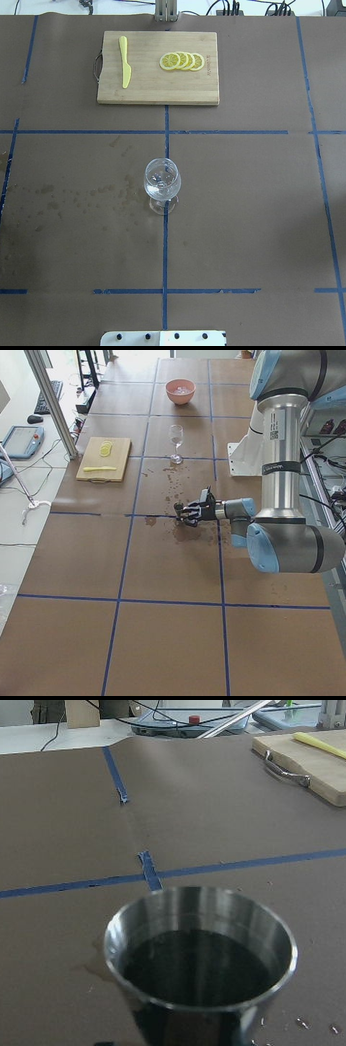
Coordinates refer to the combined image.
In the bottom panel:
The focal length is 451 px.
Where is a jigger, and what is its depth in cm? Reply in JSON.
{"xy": [198, 946], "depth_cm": 14.2}
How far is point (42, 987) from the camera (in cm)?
26.0
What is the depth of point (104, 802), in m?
0.51
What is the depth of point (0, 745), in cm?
114.3
